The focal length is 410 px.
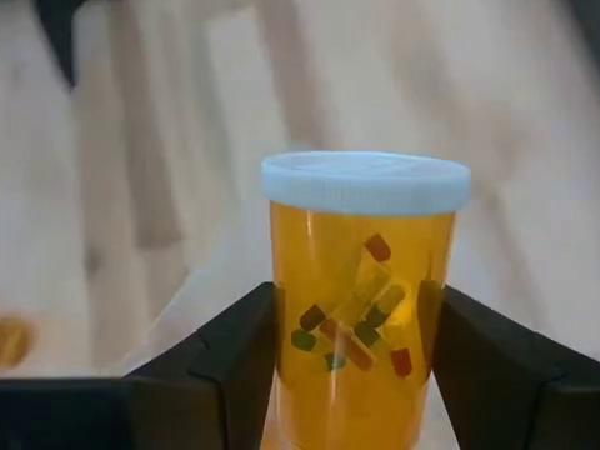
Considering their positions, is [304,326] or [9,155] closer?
[304,326]

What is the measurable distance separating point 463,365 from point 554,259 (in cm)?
22.3

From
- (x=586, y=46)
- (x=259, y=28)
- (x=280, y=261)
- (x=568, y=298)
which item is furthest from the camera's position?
(x=259, y=28)

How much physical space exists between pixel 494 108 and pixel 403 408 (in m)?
0.263

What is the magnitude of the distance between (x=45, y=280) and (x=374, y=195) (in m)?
0.326

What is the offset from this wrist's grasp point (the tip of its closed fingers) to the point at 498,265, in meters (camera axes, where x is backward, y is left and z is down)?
(-0.154, -0.117, 0.008)

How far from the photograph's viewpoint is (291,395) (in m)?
0.093

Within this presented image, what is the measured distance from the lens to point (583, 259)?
0.254 metres

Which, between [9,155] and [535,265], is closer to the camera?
[535,265]

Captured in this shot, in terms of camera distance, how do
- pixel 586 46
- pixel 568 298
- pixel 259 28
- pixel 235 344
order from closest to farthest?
pixel 235 344 < pixel 568 298 < pixel 586 46 < pixel 259 28

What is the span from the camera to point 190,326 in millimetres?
290

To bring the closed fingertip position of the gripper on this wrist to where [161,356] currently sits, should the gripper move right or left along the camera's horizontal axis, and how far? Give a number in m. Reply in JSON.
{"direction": "left", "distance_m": 0.036}

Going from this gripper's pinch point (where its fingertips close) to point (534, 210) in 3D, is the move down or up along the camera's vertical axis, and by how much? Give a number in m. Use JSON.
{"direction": "up", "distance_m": 0.029}

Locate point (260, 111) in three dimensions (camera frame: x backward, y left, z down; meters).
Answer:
(-0.321, 0.031, -0.089)

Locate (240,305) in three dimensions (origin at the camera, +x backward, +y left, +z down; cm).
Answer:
(-8.8, 1.3, 1.7)

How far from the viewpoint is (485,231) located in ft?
0.884

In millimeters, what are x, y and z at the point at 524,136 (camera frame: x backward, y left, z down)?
(-279, -158, -62)

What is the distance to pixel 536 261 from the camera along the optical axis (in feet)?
0.850

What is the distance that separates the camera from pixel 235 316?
0.268ft

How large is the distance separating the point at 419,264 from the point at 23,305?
340 mm

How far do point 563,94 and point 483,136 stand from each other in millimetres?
64

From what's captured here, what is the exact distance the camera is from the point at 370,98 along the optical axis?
30.7 cm

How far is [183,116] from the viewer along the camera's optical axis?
332 mm

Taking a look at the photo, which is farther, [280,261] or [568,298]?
[568,298]

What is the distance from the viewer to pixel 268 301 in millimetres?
91

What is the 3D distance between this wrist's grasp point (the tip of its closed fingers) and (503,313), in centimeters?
19.2

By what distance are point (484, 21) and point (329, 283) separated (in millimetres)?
309
